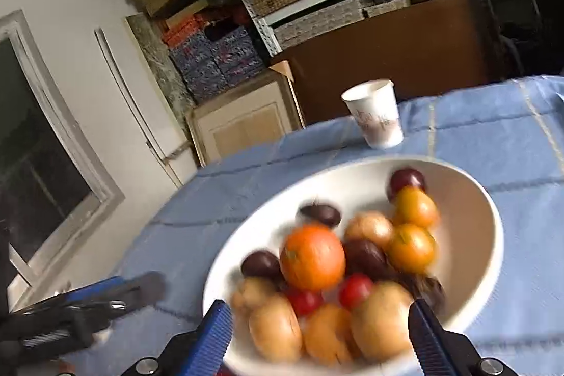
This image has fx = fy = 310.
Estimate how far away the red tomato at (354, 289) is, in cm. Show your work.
Actual size: about 2.7 cm
Edges: (340, 304), (368, 276)
Size in pixels = sqrt((368 - 340)^2 + (304 - 276)^2) = 40 px
Depth = focal length * actual size / size in pixels = 310 * 2.7 / 40 = 20.9 cm
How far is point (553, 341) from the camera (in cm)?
14.7
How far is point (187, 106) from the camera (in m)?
1.582
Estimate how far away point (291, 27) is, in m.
1.171
